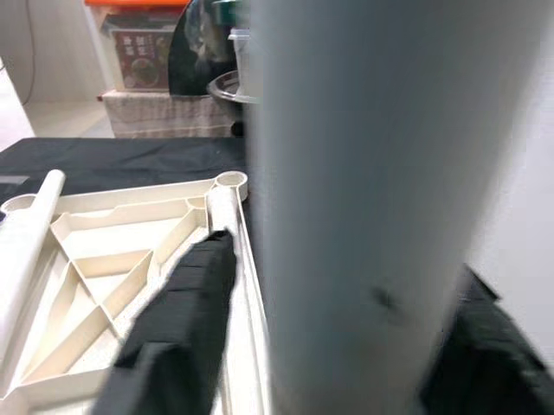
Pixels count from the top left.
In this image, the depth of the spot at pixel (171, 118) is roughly 106.6 centimeters.
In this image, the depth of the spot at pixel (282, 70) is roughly 4.5 centimeters.
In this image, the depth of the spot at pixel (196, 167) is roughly 67.3 centimeters.
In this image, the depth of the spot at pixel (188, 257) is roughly 8.4 centimeters.
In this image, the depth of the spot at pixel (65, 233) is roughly 48.4 centimeters.
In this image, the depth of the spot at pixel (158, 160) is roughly 70.4 centimeters.
